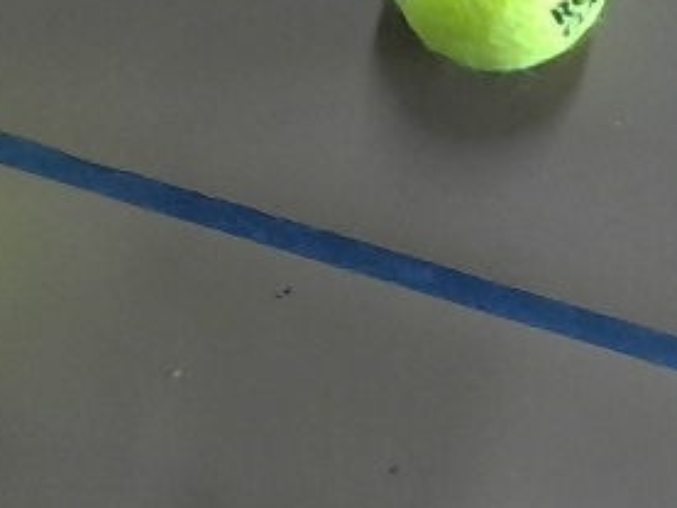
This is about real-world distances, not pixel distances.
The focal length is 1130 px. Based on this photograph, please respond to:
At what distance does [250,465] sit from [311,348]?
4.1 cm

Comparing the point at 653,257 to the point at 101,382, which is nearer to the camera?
the point at 653,257

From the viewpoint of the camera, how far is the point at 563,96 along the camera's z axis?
352 millimetres

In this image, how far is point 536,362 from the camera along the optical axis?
35.0 centimetres

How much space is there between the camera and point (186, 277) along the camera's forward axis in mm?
370

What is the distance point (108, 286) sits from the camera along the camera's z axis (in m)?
0.37

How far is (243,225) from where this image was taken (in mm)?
368

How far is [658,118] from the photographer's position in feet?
1.14

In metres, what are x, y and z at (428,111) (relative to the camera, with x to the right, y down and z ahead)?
(0.029, -0.046, 0.359)

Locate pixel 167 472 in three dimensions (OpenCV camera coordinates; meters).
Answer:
(-0.052, 0.068, 0.368)

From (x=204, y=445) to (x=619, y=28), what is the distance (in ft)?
0.61

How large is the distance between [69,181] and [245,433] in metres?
0.10

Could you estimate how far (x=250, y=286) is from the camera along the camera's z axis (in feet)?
1.20

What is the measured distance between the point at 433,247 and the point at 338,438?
0.07 meters

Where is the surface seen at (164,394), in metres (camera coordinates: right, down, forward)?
(-0.053, 0.044, 0.369)

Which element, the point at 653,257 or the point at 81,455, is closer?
the point at 653,257

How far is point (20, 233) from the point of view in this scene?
1.245ft

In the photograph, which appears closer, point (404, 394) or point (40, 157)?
point (404, 394)

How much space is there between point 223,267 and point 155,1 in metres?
0.09

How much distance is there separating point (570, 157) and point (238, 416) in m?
0.13

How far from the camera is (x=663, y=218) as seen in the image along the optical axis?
1.132 feet
